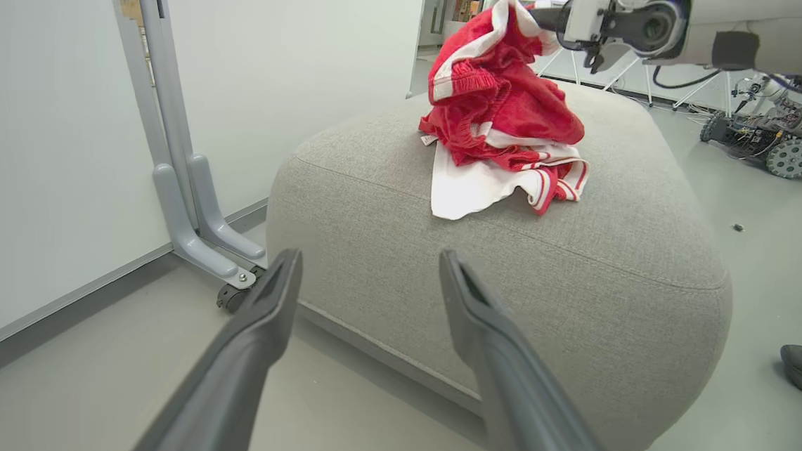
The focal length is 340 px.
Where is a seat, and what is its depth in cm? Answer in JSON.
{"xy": [543, 282], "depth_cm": 32.8}
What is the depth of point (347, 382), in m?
0.548
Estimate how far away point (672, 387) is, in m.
0.308
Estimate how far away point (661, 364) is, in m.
0.303
